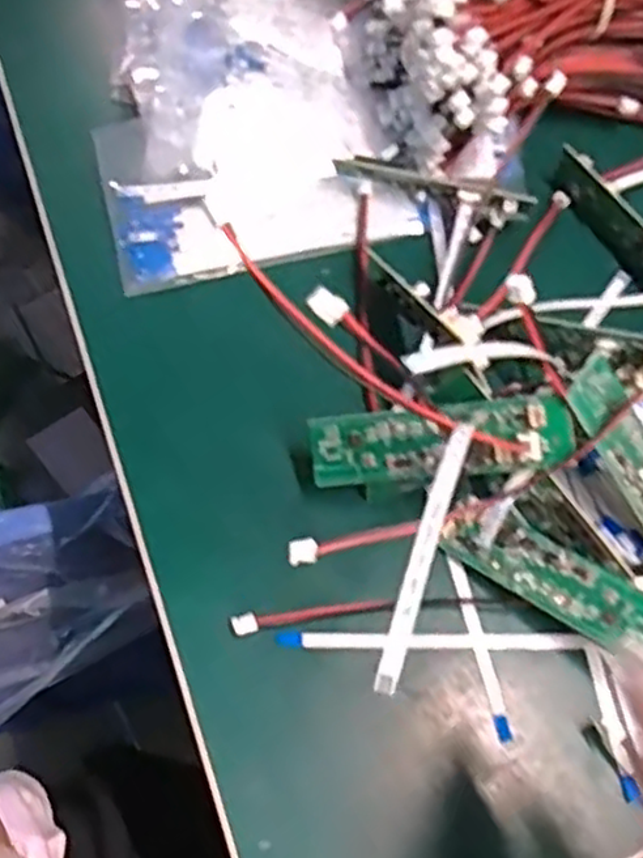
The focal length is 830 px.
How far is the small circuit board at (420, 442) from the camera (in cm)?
26.8
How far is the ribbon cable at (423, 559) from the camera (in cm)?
19.5
